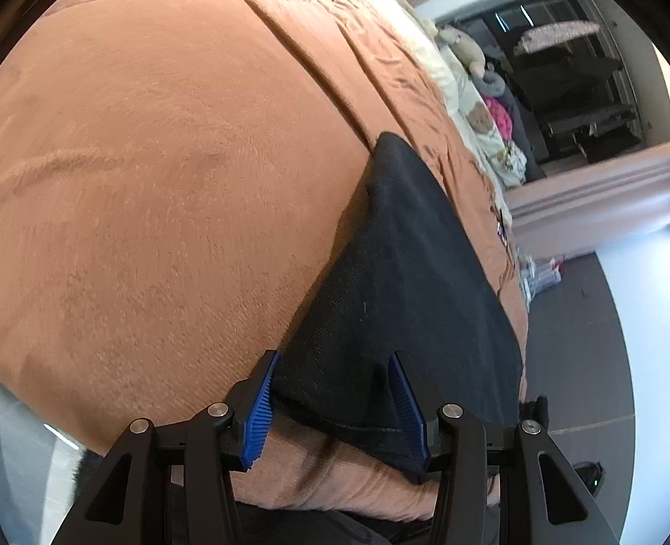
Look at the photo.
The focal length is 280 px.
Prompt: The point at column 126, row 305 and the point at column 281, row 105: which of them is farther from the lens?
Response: point at column 281, row 105

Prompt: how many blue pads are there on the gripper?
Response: there are two blue pads.

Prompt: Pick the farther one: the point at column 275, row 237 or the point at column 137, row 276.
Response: point at column 275, row 237

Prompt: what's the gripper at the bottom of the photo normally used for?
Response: it's used for grasping and picking things up.

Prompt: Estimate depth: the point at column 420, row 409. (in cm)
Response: 7.4

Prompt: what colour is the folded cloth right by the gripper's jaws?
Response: black

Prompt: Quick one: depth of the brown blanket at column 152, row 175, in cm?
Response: 9.1

